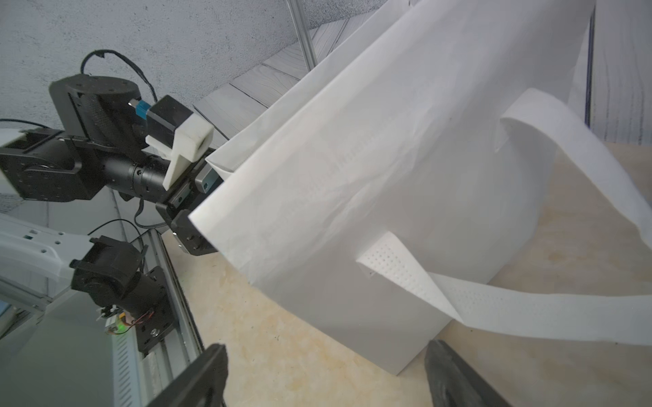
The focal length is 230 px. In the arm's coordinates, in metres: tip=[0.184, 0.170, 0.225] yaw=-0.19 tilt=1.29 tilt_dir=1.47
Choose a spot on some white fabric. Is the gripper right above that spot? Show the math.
White fabric: at (392, 151)
Going straight down, the gripper lands: below the picture
Offset right in the picture ≈ 0.045 m
Offset up in the picture ≈ 0.062 m
Picture right, in the arm's axes = (cos(yaw), sin(yaw)) = (cos(-0.19), sin(-0.19)) = (0.982, -0.189)
Picture up, in the arm's axes = (-sin(yaw), cos(yaw)) = (0.189, 0.982)
Move = offset right × picture right + offset up × picture up = 0.045 × (0.982, -0.189) + 0.062 × (0.189, 0.982) = (0.056, 0.052) m
Target = tip + move = (0.184, 0.170) + (0.056, 0.052) = (0.240, 0.222) m
Distance to move = √(0.056² + 0.052²) = 0.076 m
Lined up (within 0.02 m)? 0.076 ≥ 0.02, so no
